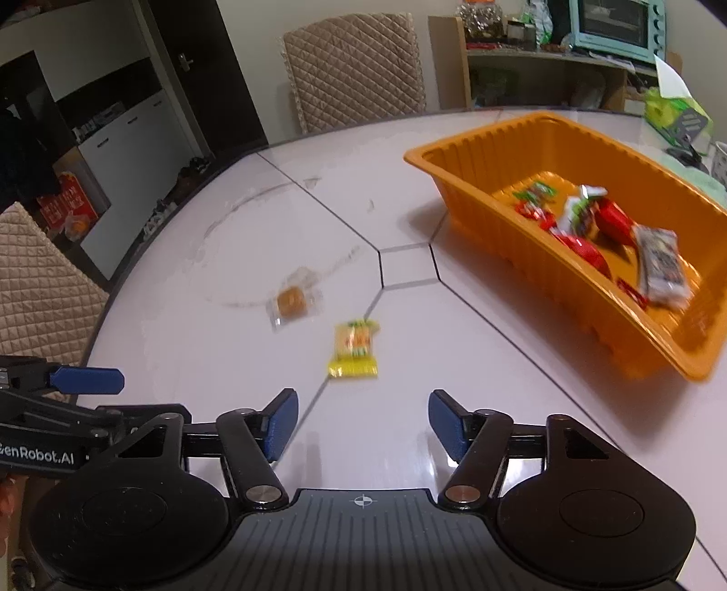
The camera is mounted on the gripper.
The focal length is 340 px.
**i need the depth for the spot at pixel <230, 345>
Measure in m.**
Around 0.264 m

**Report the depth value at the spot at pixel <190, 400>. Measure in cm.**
Around 23.8 cm

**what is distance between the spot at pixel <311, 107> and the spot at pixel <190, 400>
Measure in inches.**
Around 41.7 in

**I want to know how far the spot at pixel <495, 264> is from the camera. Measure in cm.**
Around 26.1 cm

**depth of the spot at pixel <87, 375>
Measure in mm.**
Around 174 mm

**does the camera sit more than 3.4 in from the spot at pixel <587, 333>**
Yes

